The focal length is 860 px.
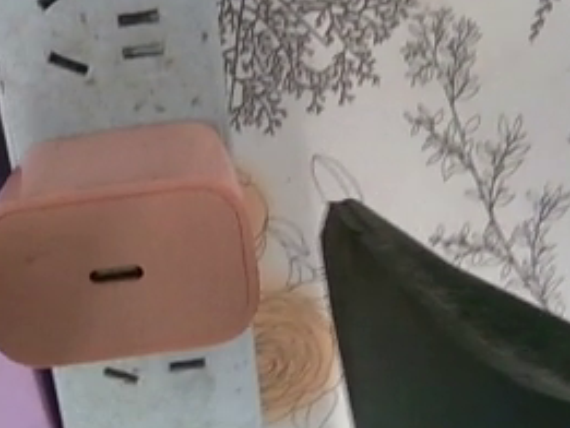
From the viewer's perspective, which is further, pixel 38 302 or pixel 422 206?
pixel 422 206

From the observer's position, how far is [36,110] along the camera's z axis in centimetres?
15.8

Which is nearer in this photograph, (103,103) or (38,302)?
(38,302)

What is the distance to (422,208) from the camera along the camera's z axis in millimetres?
215

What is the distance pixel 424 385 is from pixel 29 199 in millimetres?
62

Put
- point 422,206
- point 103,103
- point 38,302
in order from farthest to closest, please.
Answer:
point 422,206 > point 103,103 > point 38,302

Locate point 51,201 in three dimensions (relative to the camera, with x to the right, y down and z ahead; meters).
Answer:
(-0.035, -0.002, 0.125)

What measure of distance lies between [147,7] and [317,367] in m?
0.112

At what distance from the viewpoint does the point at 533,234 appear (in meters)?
0.223

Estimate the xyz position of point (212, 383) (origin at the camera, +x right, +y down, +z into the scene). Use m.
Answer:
(-0.016, 0.036, 0.191)

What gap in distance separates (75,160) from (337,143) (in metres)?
0.078

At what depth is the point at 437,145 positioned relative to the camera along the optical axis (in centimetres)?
20.9

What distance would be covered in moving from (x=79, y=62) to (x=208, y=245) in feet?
0.165

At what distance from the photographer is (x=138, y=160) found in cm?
13.9

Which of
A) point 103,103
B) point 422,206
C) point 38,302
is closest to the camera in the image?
point 38,302

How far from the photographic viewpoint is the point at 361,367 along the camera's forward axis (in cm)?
12.7

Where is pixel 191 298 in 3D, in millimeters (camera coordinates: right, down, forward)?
(-14, 13, 132)

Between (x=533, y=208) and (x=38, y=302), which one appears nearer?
(x=38, y=302)

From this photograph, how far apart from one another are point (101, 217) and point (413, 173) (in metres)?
0.103

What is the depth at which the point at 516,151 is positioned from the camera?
0.213m

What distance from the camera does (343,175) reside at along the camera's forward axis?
208 mm

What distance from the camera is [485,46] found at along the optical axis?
200 millimetres

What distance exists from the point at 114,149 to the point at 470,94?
0.093 meters
